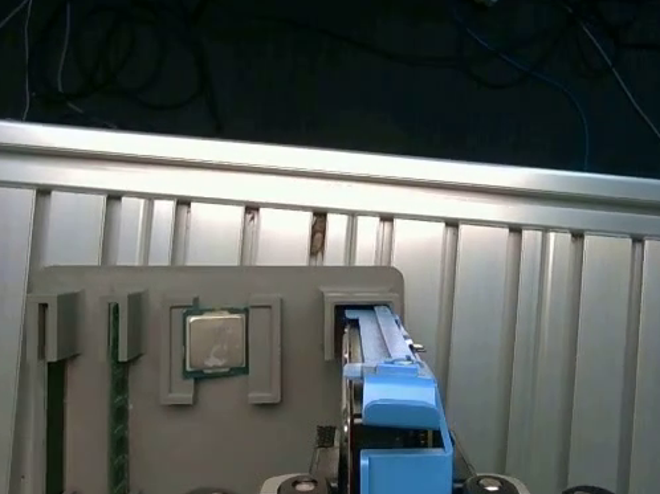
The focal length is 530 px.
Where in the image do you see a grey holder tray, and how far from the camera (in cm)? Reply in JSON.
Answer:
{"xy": [96, 286], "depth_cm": 30.2}

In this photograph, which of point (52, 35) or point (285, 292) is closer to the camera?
point (285, 292)

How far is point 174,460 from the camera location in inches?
11.83

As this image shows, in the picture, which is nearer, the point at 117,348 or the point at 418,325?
the point at 117,348

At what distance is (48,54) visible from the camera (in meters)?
1.165

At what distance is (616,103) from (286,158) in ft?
3.740

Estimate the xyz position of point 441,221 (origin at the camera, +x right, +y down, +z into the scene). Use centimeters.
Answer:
(6.9, -1.5, 31.7)

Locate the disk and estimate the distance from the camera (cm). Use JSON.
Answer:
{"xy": [394, 431], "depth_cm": 12.0}

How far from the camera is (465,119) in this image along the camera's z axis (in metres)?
1.170

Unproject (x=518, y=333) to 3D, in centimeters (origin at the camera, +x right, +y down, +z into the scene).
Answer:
(11.6, 5.3, 31.5)

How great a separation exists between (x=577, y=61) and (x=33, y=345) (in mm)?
1249

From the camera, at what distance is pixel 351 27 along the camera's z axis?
1163 millimetres

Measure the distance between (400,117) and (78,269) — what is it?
0.962 meters

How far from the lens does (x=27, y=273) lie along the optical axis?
1.012 feet

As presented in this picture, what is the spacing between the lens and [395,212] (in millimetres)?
316

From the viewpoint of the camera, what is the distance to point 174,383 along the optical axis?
29.5 cm

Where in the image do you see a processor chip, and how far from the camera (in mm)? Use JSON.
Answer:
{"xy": [215, 341], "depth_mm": 295}

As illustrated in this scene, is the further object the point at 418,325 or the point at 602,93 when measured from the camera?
the point at 602,93

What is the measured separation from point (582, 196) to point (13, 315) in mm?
346

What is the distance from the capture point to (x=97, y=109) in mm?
1160
